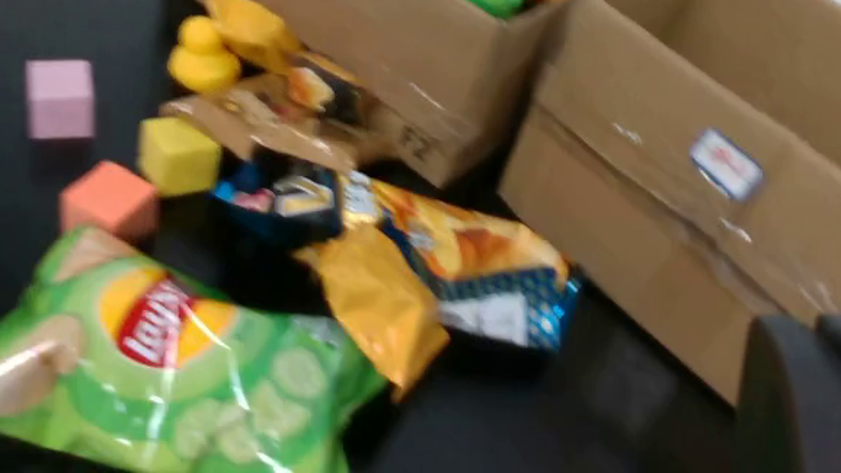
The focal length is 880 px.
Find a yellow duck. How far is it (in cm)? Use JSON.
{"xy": [202, 66], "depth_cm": 61.5}
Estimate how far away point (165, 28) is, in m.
0.65
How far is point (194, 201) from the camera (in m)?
0.53
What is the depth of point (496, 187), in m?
0.62
